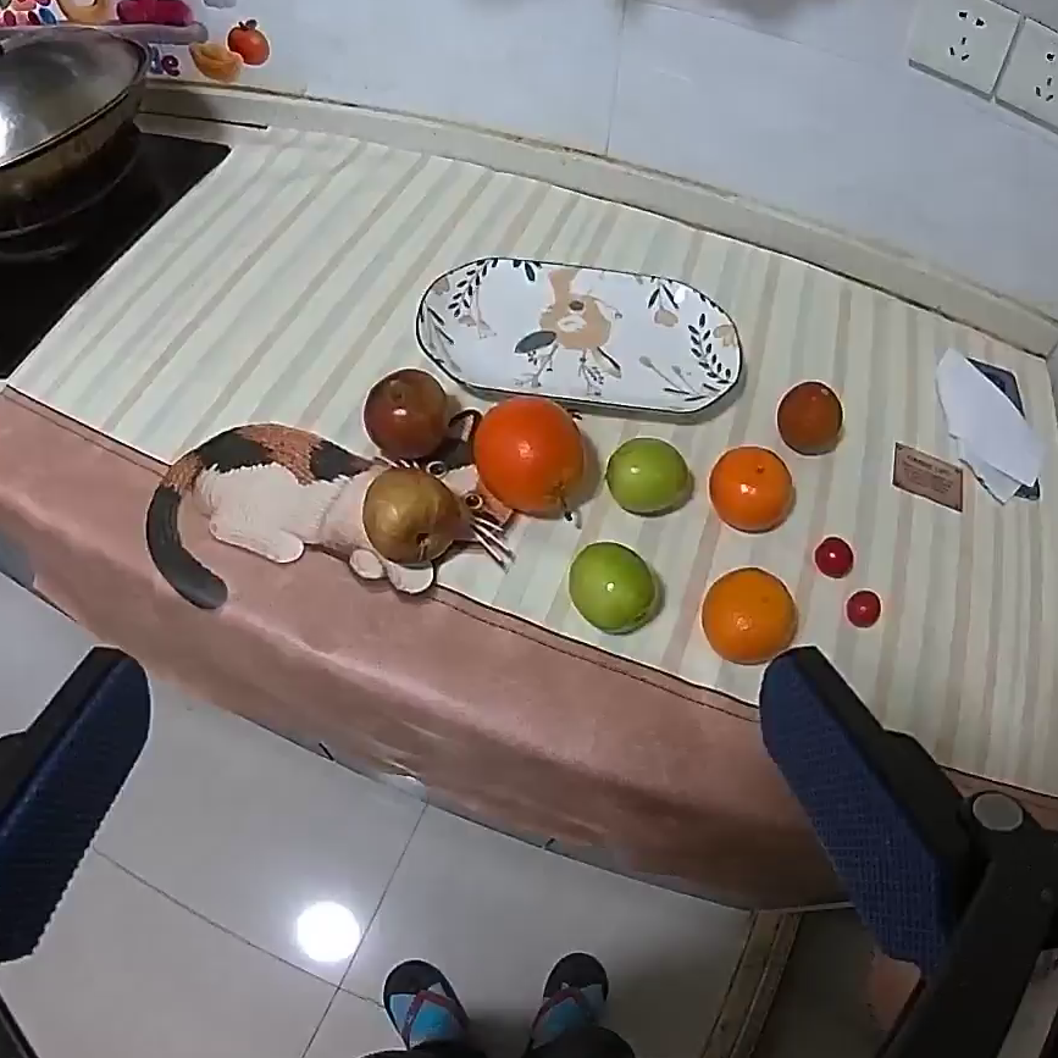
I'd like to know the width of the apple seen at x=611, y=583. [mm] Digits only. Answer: 62
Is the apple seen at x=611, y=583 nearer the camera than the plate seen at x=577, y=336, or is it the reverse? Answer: apple
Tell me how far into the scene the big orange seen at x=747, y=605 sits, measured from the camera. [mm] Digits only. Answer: 445
